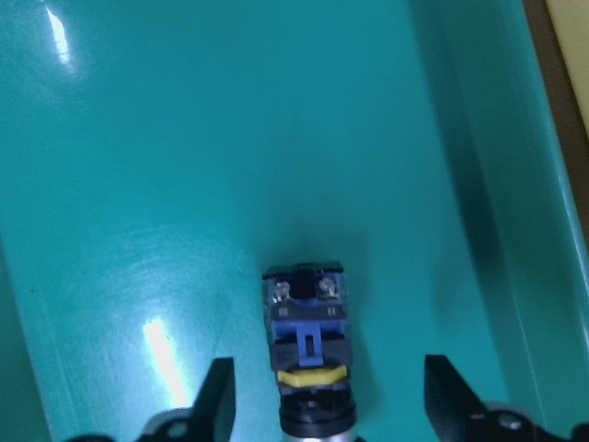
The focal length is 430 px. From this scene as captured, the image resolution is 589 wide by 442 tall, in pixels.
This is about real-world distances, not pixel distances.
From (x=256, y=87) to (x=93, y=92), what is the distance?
7.5 cm

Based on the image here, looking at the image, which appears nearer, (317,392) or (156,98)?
(317,392)

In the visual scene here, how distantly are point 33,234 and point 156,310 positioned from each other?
0.222ft

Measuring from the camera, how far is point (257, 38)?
19.3 centimetres

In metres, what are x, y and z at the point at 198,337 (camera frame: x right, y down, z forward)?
(-0.046, 0.054, 0.199)

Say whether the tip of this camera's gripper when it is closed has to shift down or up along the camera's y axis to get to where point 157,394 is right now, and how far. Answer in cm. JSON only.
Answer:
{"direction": "down", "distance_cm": 2.3}

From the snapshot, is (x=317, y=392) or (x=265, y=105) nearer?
(x=317, y=392)

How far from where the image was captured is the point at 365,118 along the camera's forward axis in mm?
193

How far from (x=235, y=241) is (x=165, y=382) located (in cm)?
7.4

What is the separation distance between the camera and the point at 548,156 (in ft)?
0.509

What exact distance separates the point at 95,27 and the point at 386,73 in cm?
13.4

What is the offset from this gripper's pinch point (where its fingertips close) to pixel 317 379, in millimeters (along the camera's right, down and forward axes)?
(-4, 2, 1)

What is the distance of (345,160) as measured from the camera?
0.195 m

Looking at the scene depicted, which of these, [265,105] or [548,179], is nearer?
[548,179]

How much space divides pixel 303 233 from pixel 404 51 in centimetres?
9.3

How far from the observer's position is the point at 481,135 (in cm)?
18.3

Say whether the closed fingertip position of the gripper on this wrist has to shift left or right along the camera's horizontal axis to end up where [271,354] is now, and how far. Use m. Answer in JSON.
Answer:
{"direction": "left", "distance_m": 0.021}

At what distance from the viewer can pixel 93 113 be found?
0.196 metres

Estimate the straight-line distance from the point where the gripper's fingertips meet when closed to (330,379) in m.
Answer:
0.004

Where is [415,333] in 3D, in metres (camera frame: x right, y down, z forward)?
(0.055, 0.052, 0.197)

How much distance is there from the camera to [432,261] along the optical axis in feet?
0.642

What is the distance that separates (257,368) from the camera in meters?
0.199

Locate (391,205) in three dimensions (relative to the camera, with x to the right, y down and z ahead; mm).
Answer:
(43, -7, 195)

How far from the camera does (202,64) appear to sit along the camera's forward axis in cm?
19.4
